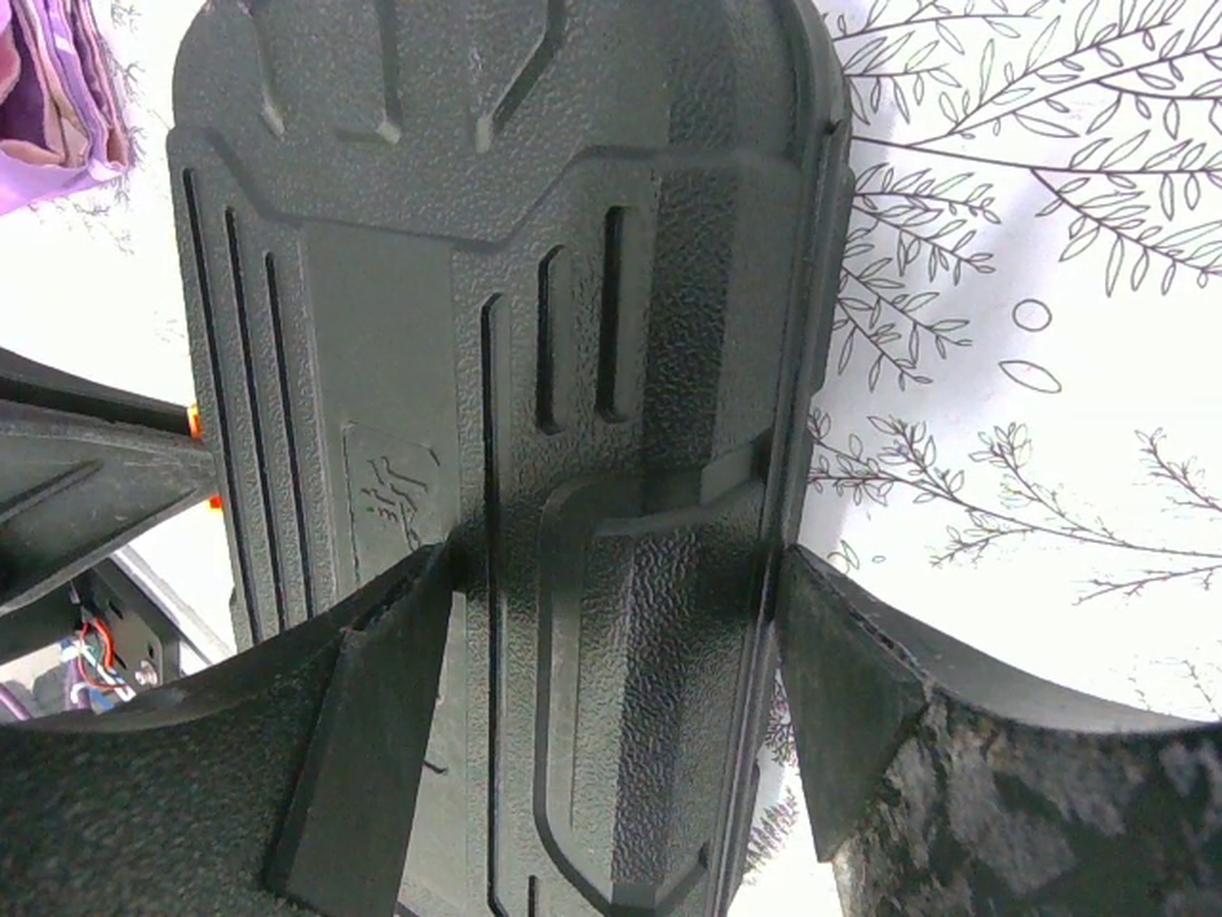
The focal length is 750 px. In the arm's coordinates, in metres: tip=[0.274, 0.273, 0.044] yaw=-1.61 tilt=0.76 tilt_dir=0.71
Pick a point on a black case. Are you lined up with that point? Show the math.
Black case: pixel (510, 247)
Where the gripper would land if lowered vertically: (614, 560)
Offset right in the picture ~ -0.002 m
Offset up in the picture ~ 0.061 m
Picture right, in the arm's axes = (cos(yaw), sin(yaw)) = (cos(-1.61), sin(-1.61)) = (-0.039, -0.999)
Picture up, in the arm's axes = (-sin(yaw), cos(yaw)) = (0.999, -0.039)
Move = offset right * picture right + offset up * picture up = -0.002 * (-0.039, -0.999) + 0.061 * (0.999, -0.039) = (0.061, 0.000) m
Target = tip + move = (0.274, 0.273) + (0.061, 0.000) = (0.335, 0.273) m
Length of the move = sqrt(0.061**2 + 0.000**2) = 0.061 m
Lined up (within 0.02 m)? 0.061 >= 0.02, so no
